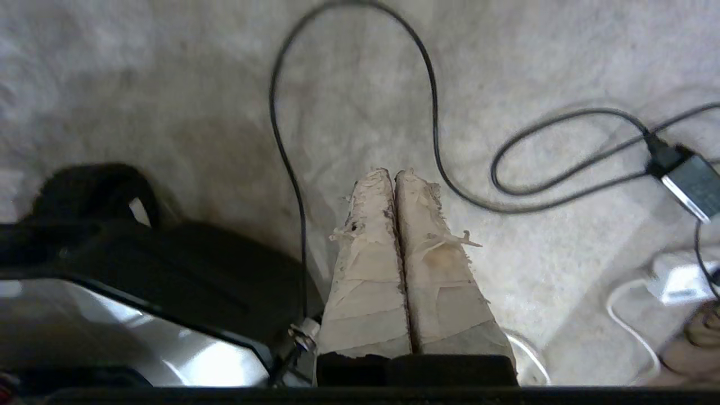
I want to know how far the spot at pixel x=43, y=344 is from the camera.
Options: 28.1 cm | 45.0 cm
28.1 cm
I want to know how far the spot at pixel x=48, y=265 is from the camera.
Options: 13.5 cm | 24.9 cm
24.9 cm
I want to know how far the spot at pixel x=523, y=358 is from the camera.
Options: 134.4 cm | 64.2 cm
64.2 cm
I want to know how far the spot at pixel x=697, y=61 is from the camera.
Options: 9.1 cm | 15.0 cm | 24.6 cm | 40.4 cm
40.4 cm
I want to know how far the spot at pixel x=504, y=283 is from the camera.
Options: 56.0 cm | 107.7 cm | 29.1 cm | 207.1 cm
56.0 cm
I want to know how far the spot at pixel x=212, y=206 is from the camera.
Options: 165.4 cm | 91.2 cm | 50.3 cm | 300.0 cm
50.3 cm
